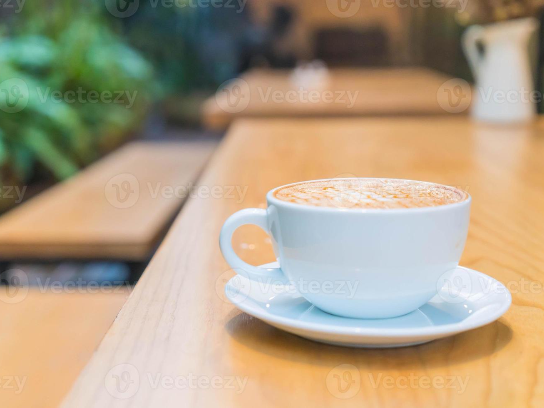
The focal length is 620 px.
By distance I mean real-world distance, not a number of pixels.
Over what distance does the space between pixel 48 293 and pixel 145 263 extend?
18.4 inches

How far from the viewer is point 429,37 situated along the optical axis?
16.2ft

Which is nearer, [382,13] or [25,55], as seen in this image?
[25,55]

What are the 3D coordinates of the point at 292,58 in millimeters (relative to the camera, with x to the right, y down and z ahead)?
(174, -1222, 5222)

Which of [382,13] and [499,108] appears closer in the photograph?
[499,108]

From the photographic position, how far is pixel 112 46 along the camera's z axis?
4.48 metres

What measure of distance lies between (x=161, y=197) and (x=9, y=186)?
7.24 feet

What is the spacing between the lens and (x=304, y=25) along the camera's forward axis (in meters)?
5.21

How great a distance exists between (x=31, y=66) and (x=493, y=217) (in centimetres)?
368

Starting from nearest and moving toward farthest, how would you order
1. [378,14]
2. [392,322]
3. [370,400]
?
[370,400] < [392,322] < [378,14]

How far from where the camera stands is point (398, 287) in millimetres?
367

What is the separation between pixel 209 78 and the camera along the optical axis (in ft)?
18.0

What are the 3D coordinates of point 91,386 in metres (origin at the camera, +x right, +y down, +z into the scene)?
(-0.09, 0.09, 0.32)

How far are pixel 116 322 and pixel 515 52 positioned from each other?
4.66 ft

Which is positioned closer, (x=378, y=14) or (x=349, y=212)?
(x=349, y=212)

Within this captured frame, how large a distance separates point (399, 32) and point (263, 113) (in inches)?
144

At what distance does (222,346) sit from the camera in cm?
38

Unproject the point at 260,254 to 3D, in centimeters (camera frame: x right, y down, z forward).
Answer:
(-1, 5, 57)

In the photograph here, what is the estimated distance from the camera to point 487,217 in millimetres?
686

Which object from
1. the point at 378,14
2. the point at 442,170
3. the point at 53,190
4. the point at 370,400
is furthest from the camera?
the point at 378,14

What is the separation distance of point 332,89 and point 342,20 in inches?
110

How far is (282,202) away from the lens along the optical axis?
387 mm

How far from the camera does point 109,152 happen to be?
450 cm
